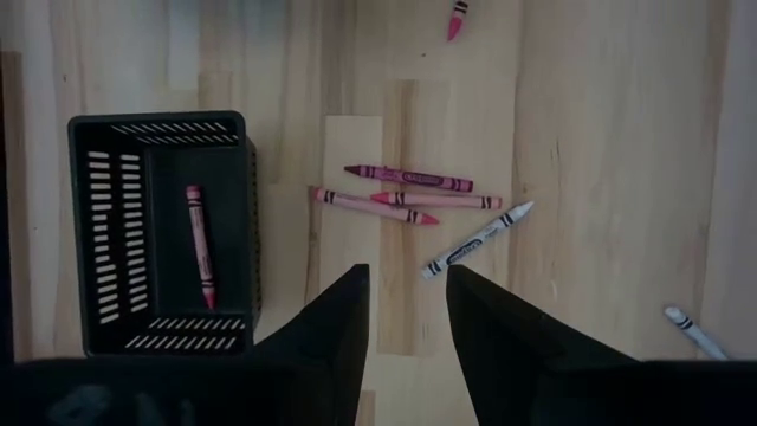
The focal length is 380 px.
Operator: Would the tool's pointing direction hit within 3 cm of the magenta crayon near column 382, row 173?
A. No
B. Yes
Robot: B
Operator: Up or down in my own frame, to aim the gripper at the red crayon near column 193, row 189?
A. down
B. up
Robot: A
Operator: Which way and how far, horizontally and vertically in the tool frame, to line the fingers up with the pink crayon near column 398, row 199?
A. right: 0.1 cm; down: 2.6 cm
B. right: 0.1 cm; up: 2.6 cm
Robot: A
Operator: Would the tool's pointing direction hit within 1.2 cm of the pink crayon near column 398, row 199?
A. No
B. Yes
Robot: A
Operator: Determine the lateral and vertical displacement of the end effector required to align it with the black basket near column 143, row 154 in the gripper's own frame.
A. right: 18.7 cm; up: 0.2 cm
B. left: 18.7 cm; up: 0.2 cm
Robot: B
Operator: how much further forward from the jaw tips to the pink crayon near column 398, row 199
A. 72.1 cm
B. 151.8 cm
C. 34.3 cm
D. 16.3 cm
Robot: D
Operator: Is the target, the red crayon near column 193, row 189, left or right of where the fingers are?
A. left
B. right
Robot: A
